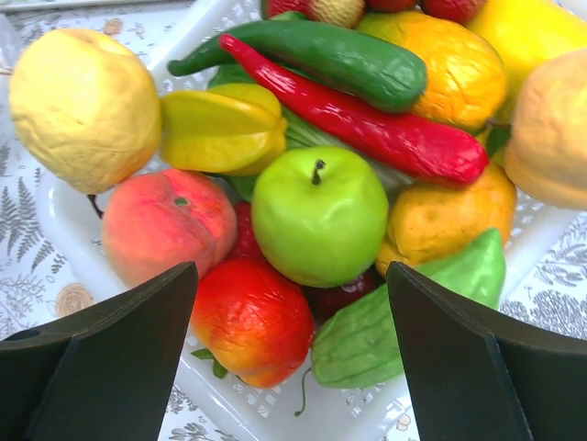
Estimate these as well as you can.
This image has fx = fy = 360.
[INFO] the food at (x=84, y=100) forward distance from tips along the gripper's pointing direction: 6.8 cm
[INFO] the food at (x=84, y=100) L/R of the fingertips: left
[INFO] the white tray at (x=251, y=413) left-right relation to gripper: left
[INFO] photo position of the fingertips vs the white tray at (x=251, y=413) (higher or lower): higher
